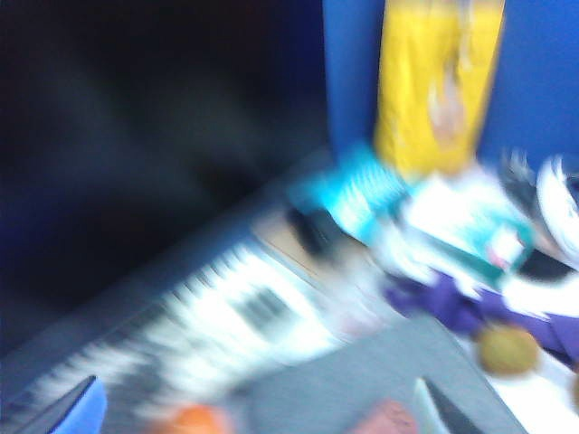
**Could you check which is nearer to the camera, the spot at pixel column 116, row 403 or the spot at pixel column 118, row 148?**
the spot at pixel column 118, row 148

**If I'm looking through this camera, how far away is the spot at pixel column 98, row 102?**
32.8 cm

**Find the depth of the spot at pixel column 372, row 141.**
83.4 cm

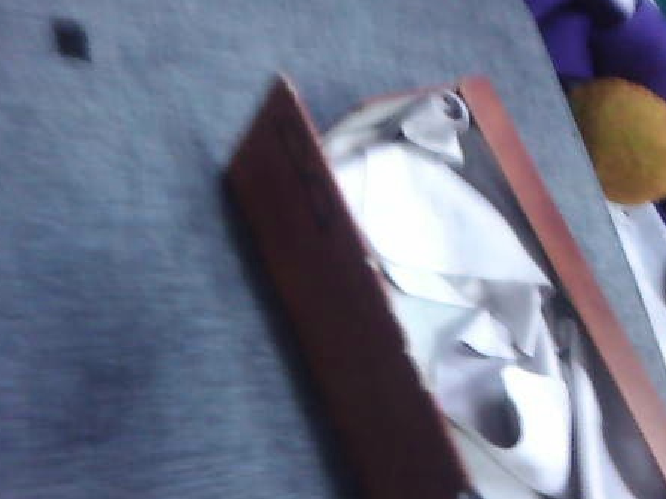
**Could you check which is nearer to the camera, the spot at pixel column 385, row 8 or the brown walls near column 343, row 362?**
the brown walls near column 343, row 362

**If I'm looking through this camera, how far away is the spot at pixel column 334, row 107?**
23.1 cm

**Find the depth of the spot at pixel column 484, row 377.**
20.8 cm

